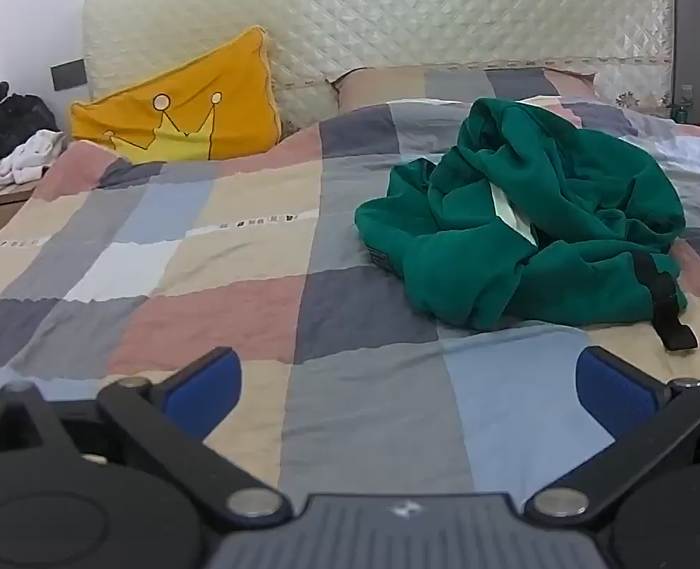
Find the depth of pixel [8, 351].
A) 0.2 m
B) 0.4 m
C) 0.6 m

C

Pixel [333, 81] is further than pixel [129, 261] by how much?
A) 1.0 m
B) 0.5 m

B

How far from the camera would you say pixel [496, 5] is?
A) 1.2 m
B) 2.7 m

A

